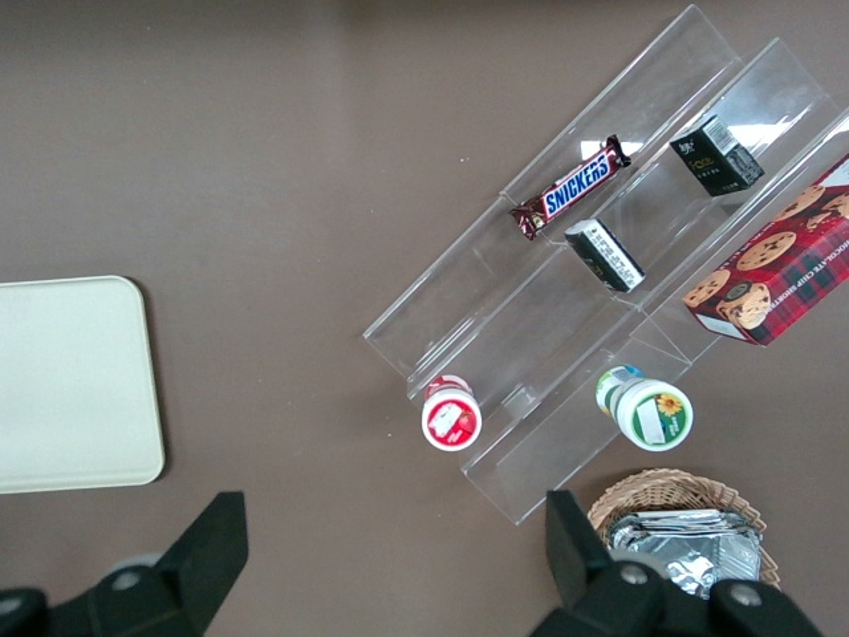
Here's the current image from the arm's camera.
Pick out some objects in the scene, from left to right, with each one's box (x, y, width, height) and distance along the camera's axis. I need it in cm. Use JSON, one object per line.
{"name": "clear acrylic tiered shelf", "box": [365, 7, 472, 516], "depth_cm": 62.2}
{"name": "white red-lidded container", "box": [422, 374, 61, 77], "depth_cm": 43.2}
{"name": "chocolate candy bar", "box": [511, 135, 120, 105], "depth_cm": 53.2}
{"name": "chocolate candy bar", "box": [565, 219, 80, 73], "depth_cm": 45.8}
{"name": "round wicker basket", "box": [588, 468, 192, 120], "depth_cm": 62.2}
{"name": "white green-lidded container", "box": [596, 365, 98, 86], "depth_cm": 38.3}
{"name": "small black box", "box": [671, 115, 93, 81], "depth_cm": 45.7}

